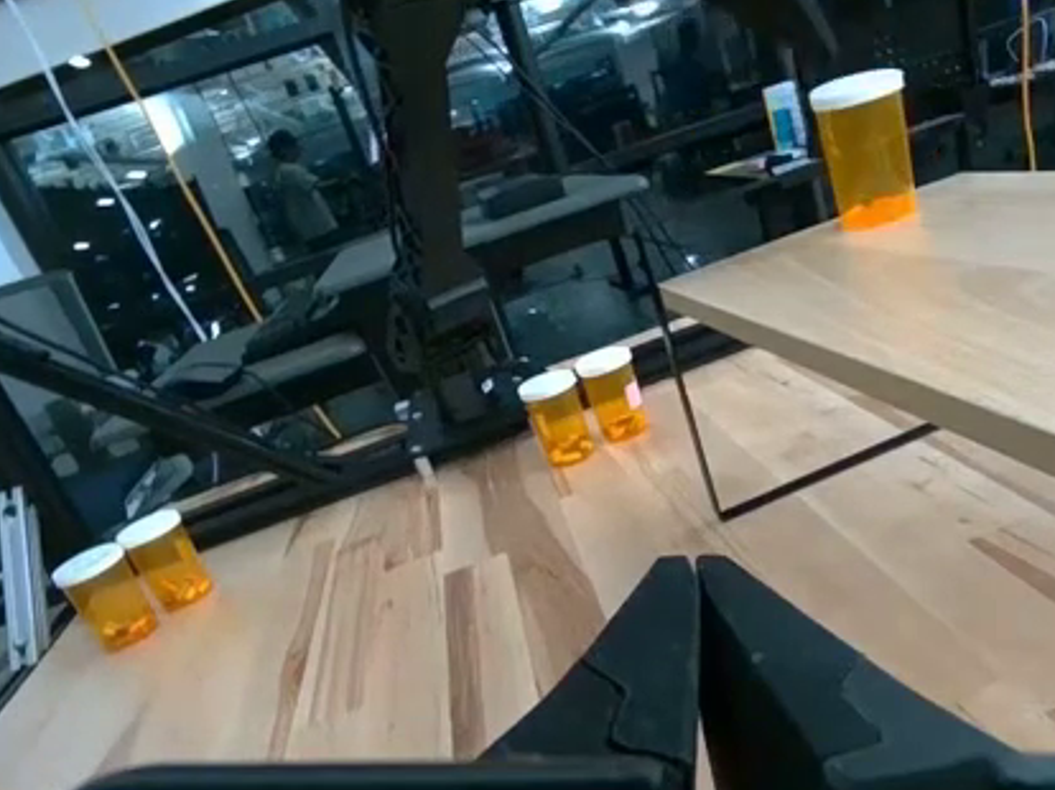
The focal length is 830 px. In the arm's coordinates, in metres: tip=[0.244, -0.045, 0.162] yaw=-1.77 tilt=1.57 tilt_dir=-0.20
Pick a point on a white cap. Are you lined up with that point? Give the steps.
White cap: pixel (872, 85)
Going straight down, the gripper lands: below the image
Error right in the image ≈ 0.128 m
Error up in the image ≈ 0.338 m
Image right, in the arm's axes = (cos(yaw), sin(yaw)) = (cos(-1.77), sin(-1.77)) = (-0.198, -0.980)
Image up, in the arm's axes = (-sin(yaw), cos(yaw)) = (0.980, -0.198)
Move = error right × image right + error up × image up = 0.128 × (-0.198, -0.980) + 0.338 × (0.980, -0.198) = (0.306, -0.192) m
Target = tip + move = (0.244, -0.045) + (0.306, -0.192) = (0.550, -0.237) m
Distance to move = √(0.306² + (-0.192)²) = 0.361 m
Lined up (within 0.02 m)? 0.361 ≥ 0.02, so no
